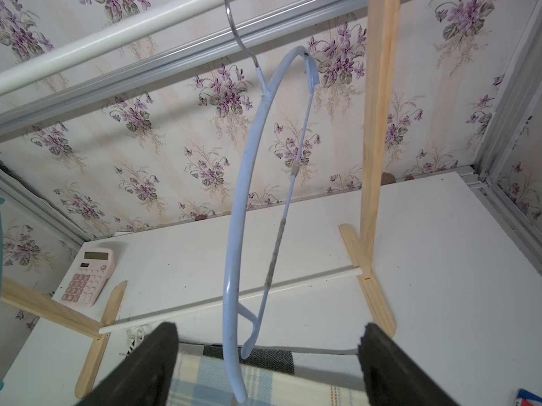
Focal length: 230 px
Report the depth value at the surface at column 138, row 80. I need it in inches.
~16.6 inches.
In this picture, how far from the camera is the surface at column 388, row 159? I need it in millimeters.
~591 millimeters.
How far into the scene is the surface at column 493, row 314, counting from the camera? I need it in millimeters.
~381 millimeters.
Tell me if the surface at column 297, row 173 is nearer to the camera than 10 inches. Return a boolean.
False
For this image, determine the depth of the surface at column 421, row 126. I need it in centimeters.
~53.5 centimeters.
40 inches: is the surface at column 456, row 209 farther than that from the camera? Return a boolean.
False
